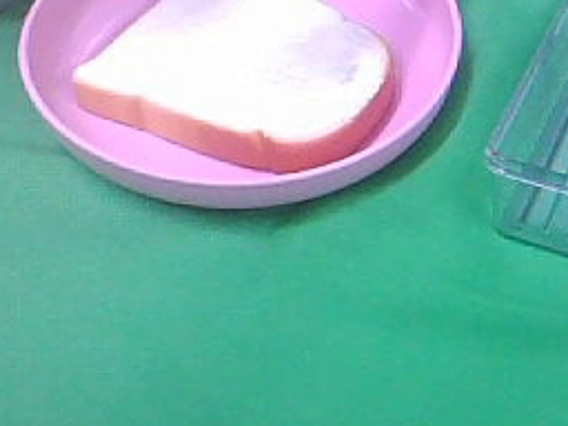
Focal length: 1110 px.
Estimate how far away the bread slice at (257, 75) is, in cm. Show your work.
Real size ≈ 13.1 cm
Opposite edges: (124, 30), (382, 118)
Size in the image = √((382 - 124)² + (118 - 30)²) = 273 px
Depth = focal length · real size / size in the image = 1110 · 13.1 / 273 = 53.3 cm
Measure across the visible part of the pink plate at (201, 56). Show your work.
Real size ≈ 20.1 cm
Opposite edges: (21, 56), (458, 56)
Size in the image = 458 - 21 = 437 px
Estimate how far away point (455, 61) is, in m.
0.52
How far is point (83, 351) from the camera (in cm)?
43.6
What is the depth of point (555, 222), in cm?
46.0
